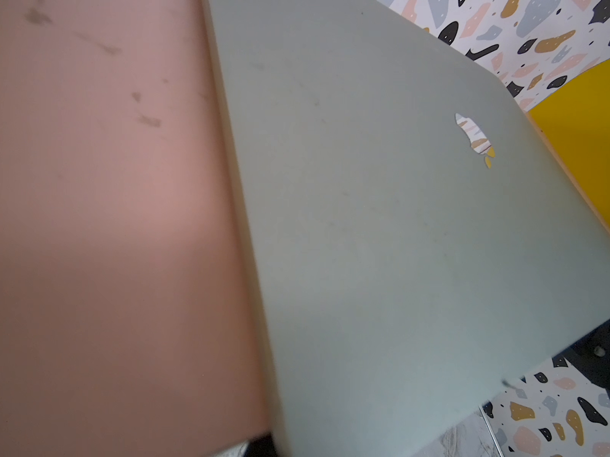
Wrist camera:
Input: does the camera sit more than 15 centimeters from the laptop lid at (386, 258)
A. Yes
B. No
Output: B
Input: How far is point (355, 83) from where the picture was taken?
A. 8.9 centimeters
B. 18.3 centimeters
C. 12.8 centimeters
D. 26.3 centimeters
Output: C
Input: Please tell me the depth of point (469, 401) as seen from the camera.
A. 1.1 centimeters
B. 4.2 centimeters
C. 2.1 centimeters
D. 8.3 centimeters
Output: D
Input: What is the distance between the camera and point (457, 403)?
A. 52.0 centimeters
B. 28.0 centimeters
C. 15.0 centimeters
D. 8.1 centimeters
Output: D
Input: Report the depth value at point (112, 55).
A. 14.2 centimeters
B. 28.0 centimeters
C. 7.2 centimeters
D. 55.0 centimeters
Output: C
